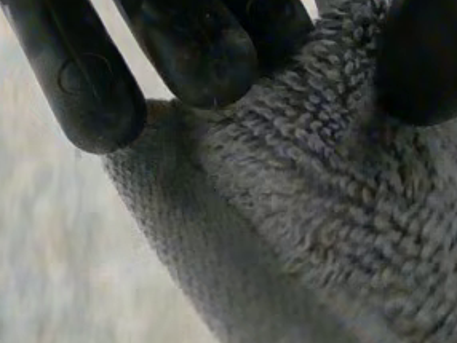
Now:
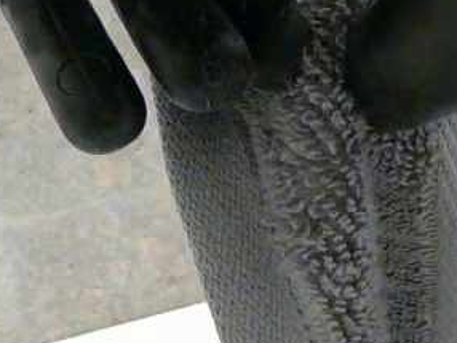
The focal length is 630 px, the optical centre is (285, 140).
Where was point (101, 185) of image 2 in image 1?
out of view
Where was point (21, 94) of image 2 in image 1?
out of view
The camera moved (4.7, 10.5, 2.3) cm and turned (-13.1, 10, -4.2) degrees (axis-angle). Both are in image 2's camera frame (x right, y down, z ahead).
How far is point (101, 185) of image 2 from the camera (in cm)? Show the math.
Match in image 1: out of view, so can't triangulate
Depth ~ 60.0 cm
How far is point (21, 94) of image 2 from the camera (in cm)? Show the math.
Match in image 1: out of view, so can't triangulate
Depth ~ 58.3 cm
